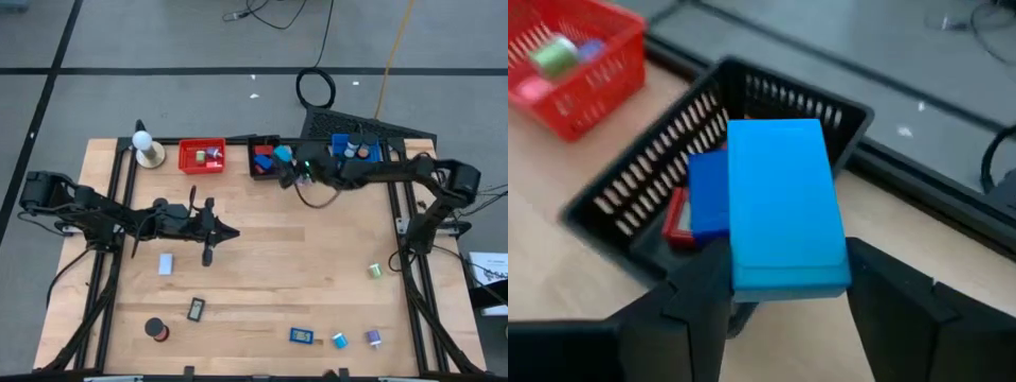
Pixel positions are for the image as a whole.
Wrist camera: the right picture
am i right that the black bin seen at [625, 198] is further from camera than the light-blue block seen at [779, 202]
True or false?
true
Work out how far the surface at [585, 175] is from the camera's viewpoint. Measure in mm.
about 255 mm
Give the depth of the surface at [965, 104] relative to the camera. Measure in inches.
about 49.8 in
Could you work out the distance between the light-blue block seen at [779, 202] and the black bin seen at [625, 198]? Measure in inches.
about 5.1 in
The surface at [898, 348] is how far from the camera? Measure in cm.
about 7.3 cm
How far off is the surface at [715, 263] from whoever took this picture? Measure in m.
about 0.084 m
